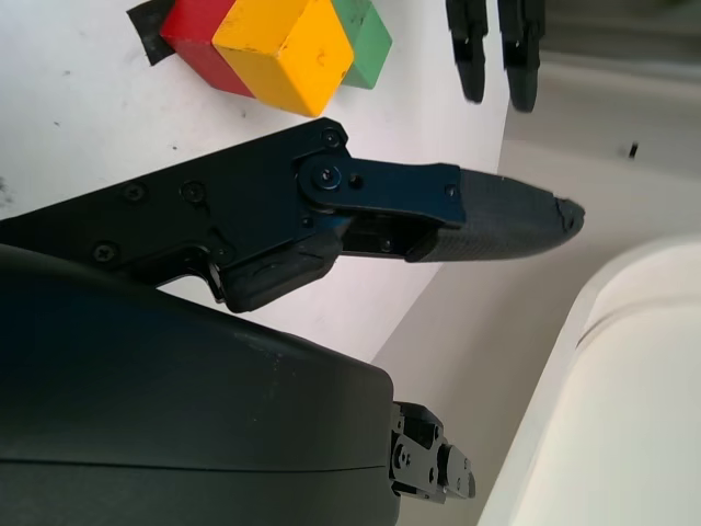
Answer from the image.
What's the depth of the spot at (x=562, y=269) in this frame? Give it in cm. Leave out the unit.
112.2
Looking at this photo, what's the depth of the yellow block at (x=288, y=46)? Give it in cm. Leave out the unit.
20.1
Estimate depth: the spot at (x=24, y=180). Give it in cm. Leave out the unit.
21.6
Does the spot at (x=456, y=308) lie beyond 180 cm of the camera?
no
